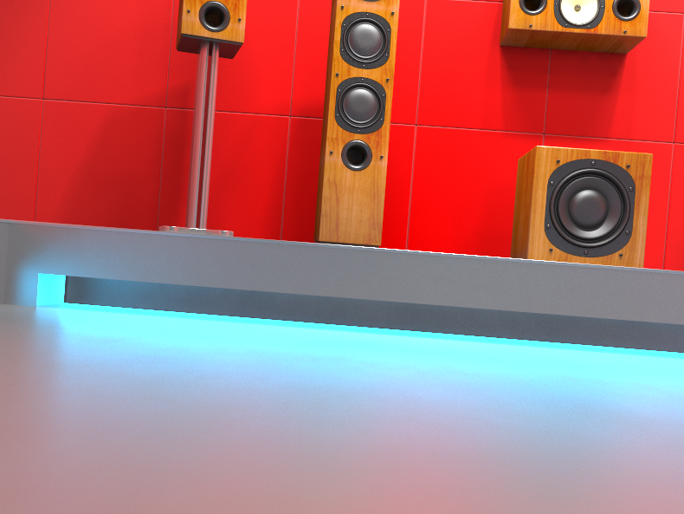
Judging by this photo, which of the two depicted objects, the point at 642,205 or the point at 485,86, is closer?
the point at 642,205

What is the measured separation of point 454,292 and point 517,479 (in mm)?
1401

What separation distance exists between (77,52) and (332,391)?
2.34 m

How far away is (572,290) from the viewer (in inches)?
86.8

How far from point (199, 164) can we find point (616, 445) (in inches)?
71.7

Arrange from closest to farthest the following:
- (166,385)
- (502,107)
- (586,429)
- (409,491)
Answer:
(409,491)
(586,429)
(166,385)
(502,107)

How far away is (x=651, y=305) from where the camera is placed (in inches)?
86.2

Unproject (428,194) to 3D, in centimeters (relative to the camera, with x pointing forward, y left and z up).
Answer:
(302, -34, 25)

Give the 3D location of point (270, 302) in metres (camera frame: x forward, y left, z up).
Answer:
(2.46, 0.23, -0.14)

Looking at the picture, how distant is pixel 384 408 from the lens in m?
1.18

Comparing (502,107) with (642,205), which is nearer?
(642,205)

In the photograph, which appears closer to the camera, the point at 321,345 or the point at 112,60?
the point at 321,345

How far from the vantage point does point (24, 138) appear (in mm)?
3120

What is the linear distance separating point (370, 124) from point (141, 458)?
5.93 ft

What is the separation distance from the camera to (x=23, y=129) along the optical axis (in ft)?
10.2

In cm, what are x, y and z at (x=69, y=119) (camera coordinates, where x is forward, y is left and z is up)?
(311, 109, 55)

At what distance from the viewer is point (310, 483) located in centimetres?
78

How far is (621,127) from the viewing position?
2.97 metres

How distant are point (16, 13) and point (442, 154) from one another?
1.80 metres

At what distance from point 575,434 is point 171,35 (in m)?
2.50

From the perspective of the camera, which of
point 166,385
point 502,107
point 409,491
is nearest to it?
point 409,491

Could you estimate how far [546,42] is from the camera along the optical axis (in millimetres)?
2907

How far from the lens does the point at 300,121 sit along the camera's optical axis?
10.0 ft
